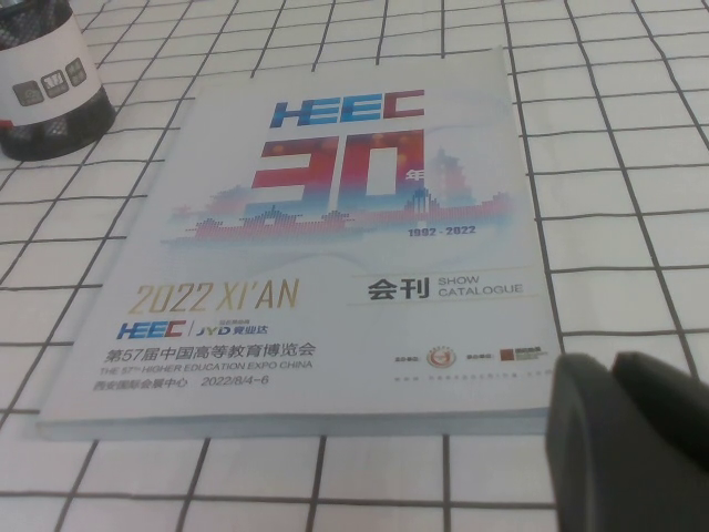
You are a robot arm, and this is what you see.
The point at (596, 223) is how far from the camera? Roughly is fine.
~340 millimeters
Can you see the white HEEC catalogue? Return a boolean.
true
